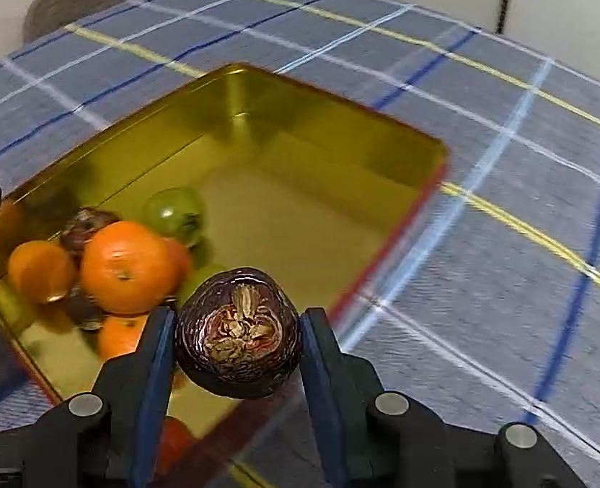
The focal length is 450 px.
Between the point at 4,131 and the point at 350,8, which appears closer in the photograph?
the point at 4,131

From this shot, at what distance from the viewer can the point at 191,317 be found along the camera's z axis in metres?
0.113

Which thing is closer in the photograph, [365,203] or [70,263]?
[70,263]

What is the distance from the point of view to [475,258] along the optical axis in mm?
256

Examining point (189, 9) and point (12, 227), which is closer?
point (12, 227)

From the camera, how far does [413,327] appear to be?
0.739 ft

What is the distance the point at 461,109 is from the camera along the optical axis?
0.366 metres

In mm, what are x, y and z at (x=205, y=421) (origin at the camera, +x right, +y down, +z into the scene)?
(-41, 81, 188)

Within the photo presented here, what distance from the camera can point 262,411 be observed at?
193 mm

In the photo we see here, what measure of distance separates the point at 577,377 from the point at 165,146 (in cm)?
30.2

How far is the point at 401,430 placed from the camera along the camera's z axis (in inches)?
2.91

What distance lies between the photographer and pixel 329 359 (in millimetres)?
96

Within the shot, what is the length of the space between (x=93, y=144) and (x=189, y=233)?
86 millimetres

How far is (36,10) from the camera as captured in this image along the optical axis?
1243 millimetres

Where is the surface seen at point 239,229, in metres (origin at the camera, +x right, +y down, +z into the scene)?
(-0.037, -0.009, 0.265)

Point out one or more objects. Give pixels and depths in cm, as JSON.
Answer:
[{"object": "oranges", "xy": [128, 269], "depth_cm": 17.0}, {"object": "gold tin", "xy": [340, 121], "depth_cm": 28.7}]

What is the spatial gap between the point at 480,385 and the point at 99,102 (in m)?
0.377

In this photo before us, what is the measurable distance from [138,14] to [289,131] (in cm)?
36.5
